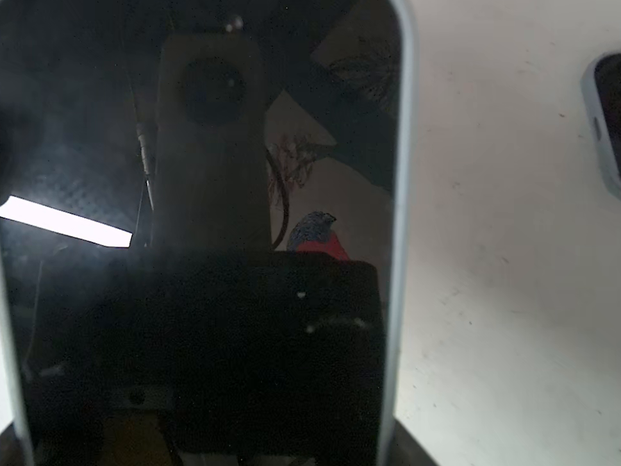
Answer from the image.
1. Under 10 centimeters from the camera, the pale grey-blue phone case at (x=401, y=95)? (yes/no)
Yes
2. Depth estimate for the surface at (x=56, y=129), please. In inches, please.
It's roughly 2.5 inches from the lens.
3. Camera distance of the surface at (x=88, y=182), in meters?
Estimated at 0.068 meters.
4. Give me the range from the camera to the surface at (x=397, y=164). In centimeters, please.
8.2 centimeters from the camera.
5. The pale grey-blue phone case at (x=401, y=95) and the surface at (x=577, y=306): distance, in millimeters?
About 211 millimeters.
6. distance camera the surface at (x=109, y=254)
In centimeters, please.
About 7.2 centimeters from the camera.
